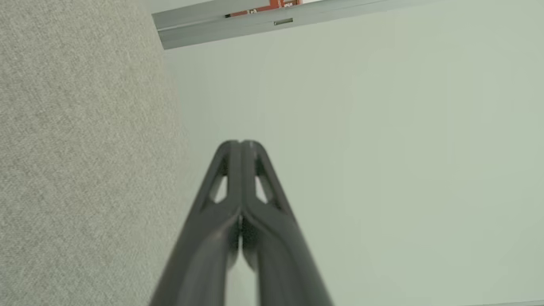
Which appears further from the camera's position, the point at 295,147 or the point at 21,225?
the point at 295,147

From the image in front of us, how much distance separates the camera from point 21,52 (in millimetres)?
184

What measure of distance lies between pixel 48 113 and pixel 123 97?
87mm

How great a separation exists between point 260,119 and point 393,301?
743 millimetres

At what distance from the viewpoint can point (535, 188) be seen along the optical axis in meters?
0.95

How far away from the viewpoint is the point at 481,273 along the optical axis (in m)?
1.13

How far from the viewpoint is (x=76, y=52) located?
0.763ft

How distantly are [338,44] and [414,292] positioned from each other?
80.6 cm

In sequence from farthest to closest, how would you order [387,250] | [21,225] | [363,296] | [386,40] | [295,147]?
[363,296]
[387,250]
[295,147]
[386,40]
[21,225]

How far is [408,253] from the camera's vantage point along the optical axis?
108.3 centimetres

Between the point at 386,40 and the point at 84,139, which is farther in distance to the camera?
the point at 386,40

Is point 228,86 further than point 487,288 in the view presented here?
No

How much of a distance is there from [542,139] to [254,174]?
3.166 feet

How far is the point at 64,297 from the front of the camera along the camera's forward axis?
203 mm

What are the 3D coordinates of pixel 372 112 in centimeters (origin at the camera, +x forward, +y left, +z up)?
(82.6, -20.5, 8.5)

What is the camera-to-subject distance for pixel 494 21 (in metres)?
0.72

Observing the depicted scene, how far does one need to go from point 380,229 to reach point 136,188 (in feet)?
2.77

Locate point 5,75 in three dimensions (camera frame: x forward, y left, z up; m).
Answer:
(0.174, 0.130, 0.038)

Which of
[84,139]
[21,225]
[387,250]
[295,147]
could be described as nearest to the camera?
[21,225]

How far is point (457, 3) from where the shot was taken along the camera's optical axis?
2.286 ft

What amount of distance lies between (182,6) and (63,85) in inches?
20.85

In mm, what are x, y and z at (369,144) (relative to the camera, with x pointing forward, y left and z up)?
(873, -210, 20)

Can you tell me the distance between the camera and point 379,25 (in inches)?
28.28
